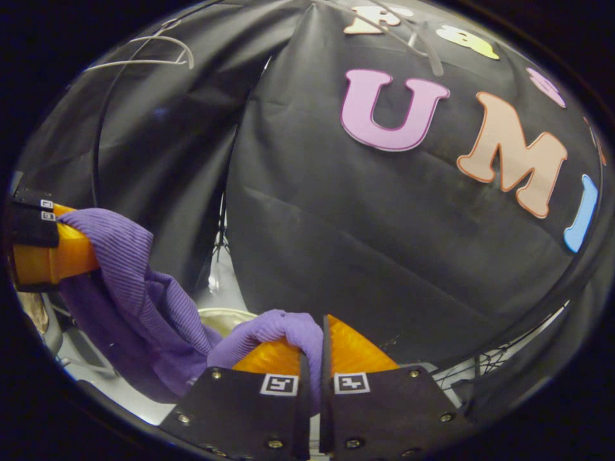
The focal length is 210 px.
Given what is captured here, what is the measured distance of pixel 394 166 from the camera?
479mm

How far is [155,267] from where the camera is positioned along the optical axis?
632mm

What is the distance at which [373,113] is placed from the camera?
1.517 ft

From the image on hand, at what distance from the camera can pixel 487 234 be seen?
38.6 centimetres

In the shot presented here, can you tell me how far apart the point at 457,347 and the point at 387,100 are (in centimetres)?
98.7

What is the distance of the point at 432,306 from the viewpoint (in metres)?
0.514

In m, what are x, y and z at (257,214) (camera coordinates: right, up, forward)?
(-0.178, 0.064, 0.714)

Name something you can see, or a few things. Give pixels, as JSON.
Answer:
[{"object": "sweater", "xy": [160, 314]}]

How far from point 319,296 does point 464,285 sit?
0.499 metres

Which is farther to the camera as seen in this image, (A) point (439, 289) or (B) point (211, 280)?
(B) point (211, 280)

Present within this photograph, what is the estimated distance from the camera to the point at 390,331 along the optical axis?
0.620m

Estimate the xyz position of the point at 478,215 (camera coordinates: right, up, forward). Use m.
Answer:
(0.441, 0.048, 0.390)

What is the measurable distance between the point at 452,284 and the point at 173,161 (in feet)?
3.205

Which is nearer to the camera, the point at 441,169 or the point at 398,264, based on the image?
the point at 441,169

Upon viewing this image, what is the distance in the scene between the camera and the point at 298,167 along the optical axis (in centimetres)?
61.5

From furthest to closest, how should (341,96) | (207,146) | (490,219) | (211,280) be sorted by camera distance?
(211,280)
(207,146)
(341,96)
(490,219)

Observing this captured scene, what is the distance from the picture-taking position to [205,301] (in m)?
0.888

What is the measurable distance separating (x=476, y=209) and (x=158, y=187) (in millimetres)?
960
